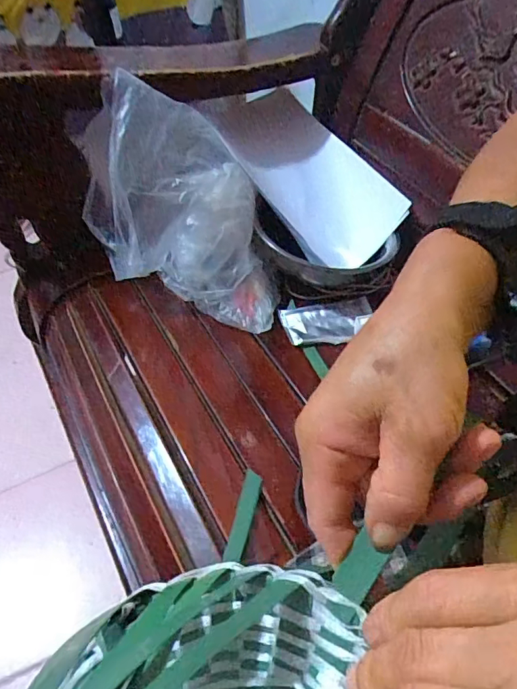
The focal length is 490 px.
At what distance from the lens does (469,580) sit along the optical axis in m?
0.168

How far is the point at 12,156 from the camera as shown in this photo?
1.926 ft

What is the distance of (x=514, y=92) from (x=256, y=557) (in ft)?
1.808

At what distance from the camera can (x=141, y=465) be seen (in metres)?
0.507

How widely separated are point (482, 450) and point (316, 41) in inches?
28.40

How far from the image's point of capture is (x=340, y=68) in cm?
69.2

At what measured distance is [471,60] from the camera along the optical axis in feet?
1.812

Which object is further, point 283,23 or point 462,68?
point 283,23

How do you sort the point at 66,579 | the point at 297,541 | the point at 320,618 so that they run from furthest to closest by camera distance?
the point at 66,579
the point at 297,541
the point at 320,618

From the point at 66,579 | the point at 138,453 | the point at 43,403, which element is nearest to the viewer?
the point at 138,453

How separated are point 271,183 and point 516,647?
25.06 inches

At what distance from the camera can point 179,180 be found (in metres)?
0.574

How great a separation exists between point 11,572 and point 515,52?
3.285ft

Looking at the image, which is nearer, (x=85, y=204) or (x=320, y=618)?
(x=320, y=618)

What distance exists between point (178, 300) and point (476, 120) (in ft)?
1.374

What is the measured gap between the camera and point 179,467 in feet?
1.629

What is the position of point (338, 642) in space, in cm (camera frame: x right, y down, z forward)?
(3.5, 12.9, 21.1)

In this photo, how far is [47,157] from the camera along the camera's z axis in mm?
588

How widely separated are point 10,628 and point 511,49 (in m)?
1.014

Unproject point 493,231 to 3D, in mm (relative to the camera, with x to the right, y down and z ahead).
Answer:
(119, -57, 247)

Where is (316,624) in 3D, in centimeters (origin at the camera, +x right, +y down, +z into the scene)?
(2.6, 12.6, 21.9)

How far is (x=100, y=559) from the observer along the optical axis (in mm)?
778

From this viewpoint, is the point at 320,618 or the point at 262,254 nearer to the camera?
the point at 320,618
